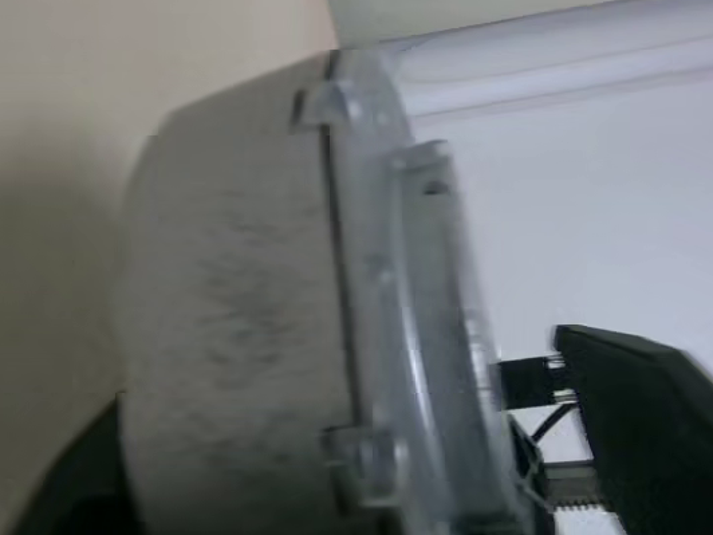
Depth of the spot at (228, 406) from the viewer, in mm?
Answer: Roughly 56 mm.
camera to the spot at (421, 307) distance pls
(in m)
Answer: Roughly 0.069 m.
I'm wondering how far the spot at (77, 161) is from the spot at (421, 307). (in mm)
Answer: Roughly 109 mm.
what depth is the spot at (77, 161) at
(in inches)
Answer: Roughly 5.3 in.
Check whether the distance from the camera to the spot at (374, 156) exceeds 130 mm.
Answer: No.
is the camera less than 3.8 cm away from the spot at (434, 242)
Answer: No.
